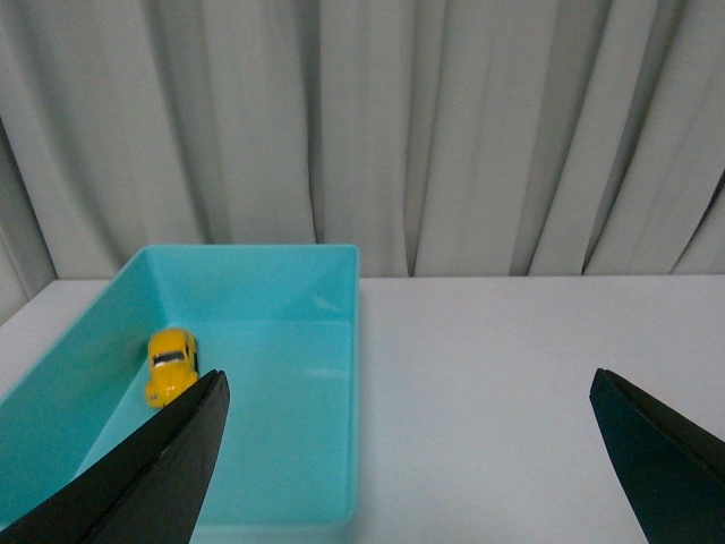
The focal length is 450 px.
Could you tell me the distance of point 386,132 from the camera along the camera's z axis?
19.74 inches

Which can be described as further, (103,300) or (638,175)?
(638,175)

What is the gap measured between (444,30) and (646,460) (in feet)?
1.56

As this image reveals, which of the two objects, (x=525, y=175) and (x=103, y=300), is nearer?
(x=103, y=300)

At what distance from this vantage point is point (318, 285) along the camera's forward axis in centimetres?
52.2

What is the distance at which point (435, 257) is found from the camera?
1.983 feet

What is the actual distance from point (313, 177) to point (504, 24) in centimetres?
26.2

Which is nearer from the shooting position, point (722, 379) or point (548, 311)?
point (722, 379)

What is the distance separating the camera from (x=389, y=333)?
545 mm

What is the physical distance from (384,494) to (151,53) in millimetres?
474

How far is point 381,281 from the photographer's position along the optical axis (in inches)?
25.78

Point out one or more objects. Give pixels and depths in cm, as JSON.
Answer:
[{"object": "turquoise plastic bin", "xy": [338, 340], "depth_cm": 51.5}]

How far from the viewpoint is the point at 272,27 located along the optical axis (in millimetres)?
450

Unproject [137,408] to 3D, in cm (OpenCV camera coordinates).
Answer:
(-21.2, 12.3, 42.4)

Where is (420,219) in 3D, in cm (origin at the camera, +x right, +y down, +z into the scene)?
(7.5, -7.6, 57.9)

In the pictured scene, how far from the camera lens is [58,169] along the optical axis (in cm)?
51.9

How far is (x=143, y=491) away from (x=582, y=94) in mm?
580

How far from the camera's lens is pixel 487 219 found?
0.57m
